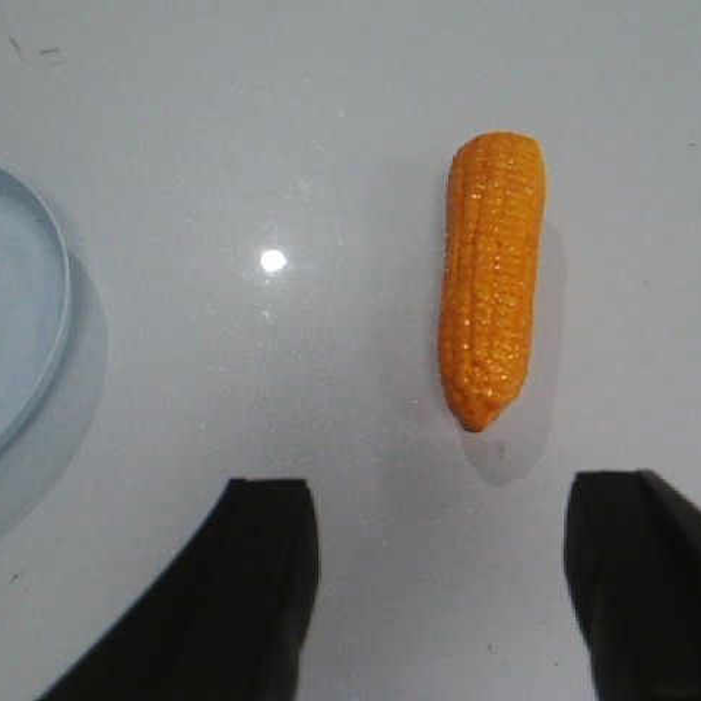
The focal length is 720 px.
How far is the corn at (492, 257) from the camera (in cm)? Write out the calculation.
Physical span ≈ 13.1 cm
Opposite edges: (481, 430), (500, 133)
Span in the image = √((500 − 481)² + (430 − 133)²) = 298 px
Distance = focal length × physical span ÷ span in the image = 720 × 13.1 ÷ 298 = 31.7 cm
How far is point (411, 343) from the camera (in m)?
0.32
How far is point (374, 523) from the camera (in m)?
0.29
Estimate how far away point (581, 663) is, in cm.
26.8
